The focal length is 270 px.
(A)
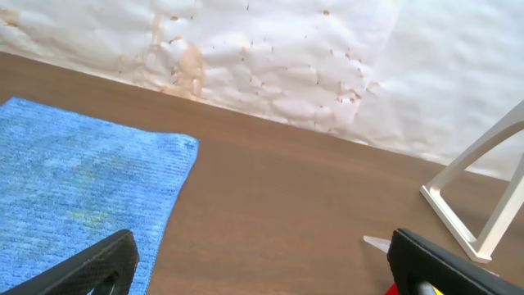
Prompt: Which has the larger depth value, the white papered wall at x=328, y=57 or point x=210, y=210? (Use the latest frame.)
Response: The white papered wall at x=328, y=57 sits farther back.

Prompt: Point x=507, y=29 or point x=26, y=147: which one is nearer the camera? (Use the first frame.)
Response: That would be point x=26, y=147.

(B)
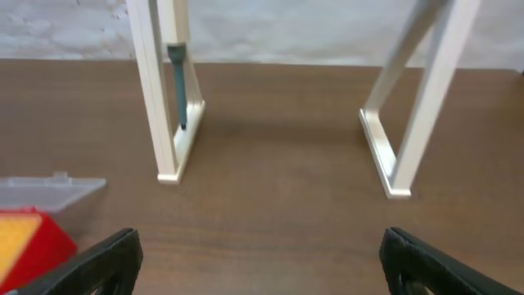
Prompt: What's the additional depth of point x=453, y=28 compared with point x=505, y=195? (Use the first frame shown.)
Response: Point x=453, y=28 is farther by 17.2 cm.

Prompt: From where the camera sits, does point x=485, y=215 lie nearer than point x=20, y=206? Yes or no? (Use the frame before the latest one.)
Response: No.

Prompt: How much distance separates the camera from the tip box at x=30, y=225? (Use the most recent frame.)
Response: The depth is 23.1 cm.

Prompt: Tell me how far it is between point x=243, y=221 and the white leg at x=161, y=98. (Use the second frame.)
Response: I get 16.1 cm.

